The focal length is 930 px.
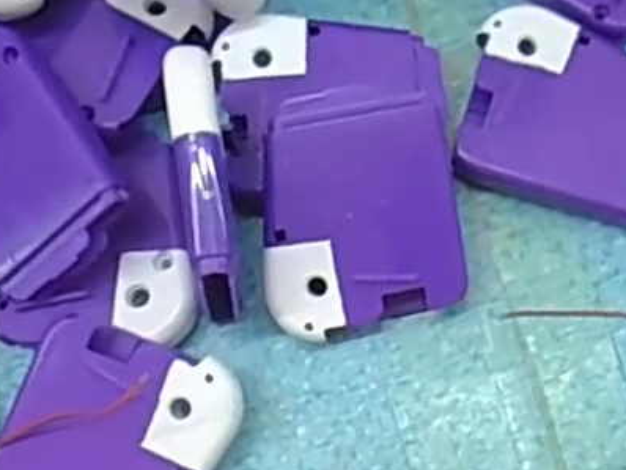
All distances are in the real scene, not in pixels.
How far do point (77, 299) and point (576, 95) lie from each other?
0.474 ft

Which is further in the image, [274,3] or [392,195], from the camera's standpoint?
[274,3]

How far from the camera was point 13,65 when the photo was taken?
9.94 inches

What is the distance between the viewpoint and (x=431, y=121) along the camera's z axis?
0.804ft

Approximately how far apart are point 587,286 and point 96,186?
0.13 meters

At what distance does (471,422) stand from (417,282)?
0.131 ft

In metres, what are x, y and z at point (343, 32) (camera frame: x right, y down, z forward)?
(0.009, -0.057, 0.266)

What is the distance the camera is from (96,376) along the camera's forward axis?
9.54 inches

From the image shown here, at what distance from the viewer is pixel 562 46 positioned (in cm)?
25.7

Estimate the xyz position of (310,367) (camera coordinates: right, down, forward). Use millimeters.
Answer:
(0, 36, 256)

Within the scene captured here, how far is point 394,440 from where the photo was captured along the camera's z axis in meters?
0.25

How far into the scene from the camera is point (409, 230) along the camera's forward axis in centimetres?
24.4

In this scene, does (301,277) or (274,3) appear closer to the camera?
(301,277)

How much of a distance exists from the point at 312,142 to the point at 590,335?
0.09 metres

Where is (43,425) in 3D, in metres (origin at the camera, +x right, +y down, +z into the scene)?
(-0.066, 0.047, 0.244)

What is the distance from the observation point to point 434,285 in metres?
0.24

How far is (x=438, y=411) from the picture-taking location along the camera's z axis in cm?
24.6

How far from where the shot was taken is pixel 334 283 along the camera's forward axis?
0.808 ft

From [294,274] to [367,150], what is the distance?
3.7 centimetres

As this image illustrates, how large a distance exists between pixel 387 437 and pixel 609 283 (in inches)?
2.90
